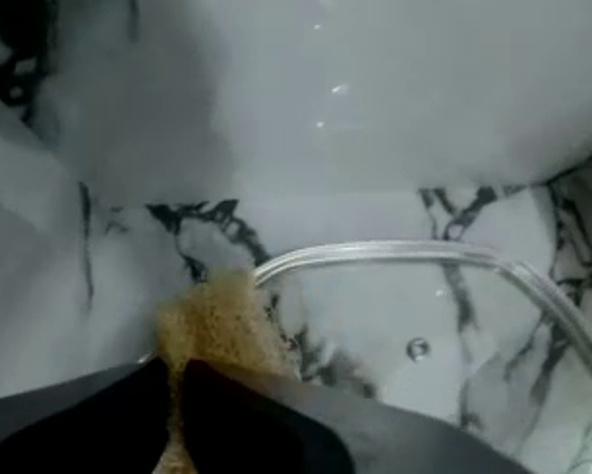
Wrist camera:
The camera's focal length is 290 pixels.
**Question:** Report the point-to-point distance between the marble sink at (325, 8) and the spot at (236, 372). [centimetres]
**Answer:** 11.9 centimetres

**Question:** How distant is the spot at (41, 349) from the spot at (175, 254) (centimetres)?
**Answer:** 8.3 centimetres

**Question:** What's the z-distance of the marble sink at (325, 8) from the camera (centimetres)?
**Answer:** 7.3 centimetres

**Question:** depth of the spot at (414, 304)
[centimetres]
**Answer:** 15.1 centimetres

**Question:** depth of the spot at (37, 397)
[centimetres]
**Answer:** 5.0 centimetres

